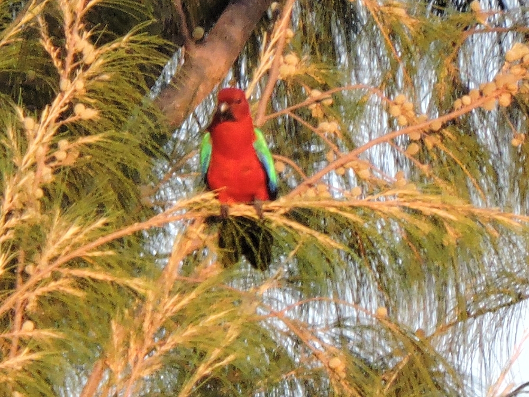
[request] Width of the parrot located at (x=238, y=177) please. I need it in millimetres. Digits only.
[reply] 147
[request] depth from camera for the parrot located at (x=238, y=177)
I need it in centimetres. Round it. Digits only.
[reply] 213
